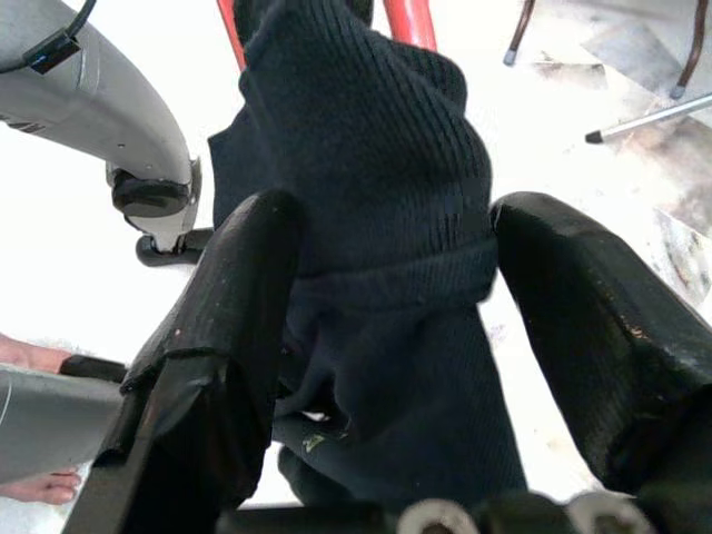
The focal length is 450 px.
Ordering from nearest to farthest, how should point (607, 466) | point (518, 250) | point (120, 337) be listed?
point (607, 466) → point (518, 250) → point (120, 337)

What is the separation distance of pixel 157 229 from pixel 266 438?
544mm

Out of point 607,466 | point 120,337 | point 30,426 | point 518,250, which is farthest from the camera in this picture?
point 120,337

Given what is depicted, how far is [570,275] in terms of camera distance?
0.07 m

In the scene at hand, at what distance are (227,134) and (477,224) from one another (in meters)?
0.08

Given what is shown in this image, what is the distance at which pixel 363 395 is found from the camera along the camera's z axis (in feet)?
0.34

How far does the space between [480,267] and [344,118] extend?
3.7 cm

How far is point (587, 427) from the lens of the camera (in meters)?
0.07

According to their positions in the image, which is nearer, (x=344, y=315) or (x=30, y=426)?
(x=344, y=315)

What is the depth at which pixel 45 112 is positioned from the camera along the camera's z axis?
0.30 meters

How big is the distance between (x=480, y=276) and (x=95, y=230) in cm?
92.0

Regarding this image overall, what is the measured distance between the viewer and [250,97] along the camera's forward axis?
9.6 cm

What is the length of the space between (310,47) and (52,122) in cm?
31.1

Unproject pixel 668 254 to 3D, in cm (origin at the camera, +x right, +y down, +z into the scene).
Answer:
(68.3, -1.1, 98.6)

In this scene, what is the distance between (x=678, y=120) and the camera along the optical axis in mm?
1098

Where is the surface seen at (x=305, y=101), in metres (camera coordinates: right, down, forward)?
(-0.010, -0.030, 0.085)

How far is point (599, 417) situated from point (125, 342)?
0.87 metres

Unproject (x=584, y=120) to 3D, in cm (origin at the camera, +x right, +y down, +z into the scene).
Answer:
(53.3, -32.3, 105.2)

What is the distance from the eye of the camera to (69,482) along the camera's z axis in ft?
2.34

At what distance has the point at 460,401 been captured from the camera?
0.286 ft

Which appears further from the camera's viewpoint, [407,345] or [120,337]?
[120,337]

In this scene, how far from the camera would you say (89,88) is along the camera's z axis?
12.22 inches

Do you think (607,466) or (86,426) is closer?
(607,466)
